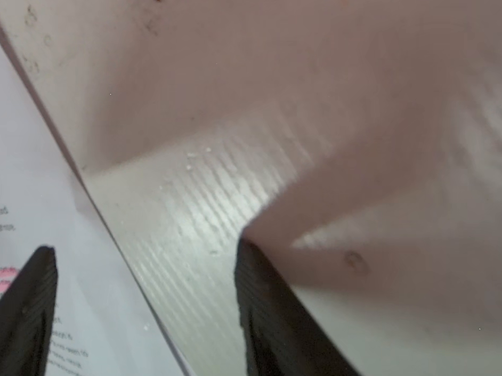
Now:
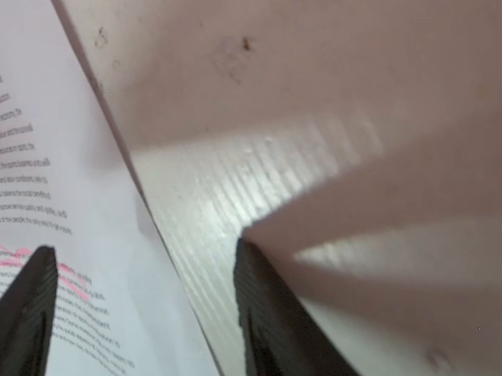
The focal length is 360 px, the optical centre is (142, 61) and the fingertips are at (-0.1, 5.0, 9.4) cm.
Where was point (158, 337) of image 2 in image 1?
[109, 323]
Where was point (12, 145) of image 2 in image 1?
out of view
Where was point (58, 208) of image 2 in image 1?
[0, 206]
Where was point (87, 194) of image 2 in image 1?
[26, 185]
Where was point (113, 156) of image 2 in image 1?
[45, 139]
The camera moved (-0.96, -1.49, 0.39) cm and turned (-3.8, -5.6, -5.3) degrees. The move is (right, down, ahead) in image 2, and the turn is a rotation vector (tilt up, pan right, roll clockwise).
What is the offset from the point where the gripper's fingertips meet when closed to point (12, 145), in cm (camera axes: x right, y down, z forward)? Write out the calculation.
Same point in image 1: out of view, so can't triangulate
Depth by eye ~ 14.7 cm
Right of the camera ~ -5.3 cm
Down from the camera ~ 3.2 cm
From the fingertips = (right, down, depth) - fingertips = (-5.3, 3.2, 14.7) - (-0.1, 5.0, 9.4) = (-5.2, -1.8, 5.3) cm
Would closing now pinch that exact spot? no
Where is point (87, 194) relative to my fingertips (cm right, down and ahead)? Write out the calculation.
Same point in image 1: (26, 185)
Lens distortion: small
Without the rotation = (26, 185) rotated by (3.8, 5.6, 5.3) degrees = (56, 147)
Parallax in y = 147 - 194 = -47 px
Pixels from centre = 147 - 61 = 86 px
Depth = (focal length * move down - pixels from centre * move ahead) / parallax = (360 * (-1.49) - 86 * 0.39) / (-47) = (-536.4 - 33.54) / (-47) = -569.94 / (-47) = 12.1 cm
Right of the camera ~ -1.9 cm
Down from the camera ~ 4.2 cm
From the fingertips = (right, down, depth) - fingertips = (-1.9, 4.2, 12.1) - (-0.1, 5.0, 9.4) = (-1.8, -0.8, 2.7) cm
Would closing now pinch that exact spot? no
